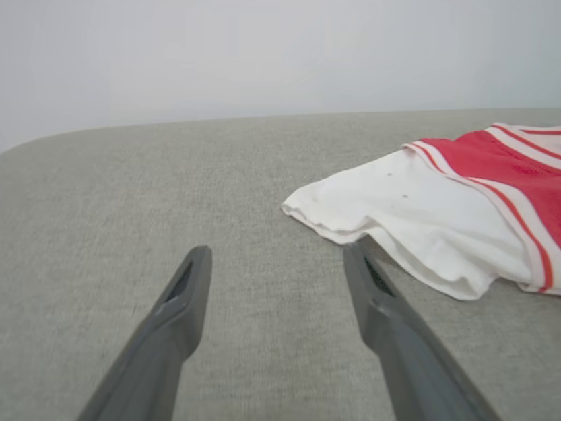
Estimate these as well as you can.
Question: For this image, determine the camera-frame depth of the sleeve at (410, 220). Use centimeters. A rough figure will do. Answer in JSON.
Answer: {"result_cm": 20}

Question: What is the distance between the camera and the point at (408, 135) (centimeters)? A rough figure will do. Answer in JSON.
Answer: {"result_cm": 32}

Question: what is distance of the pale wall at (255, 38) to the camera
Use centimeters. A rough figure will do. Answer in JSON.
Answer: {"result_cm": 45}

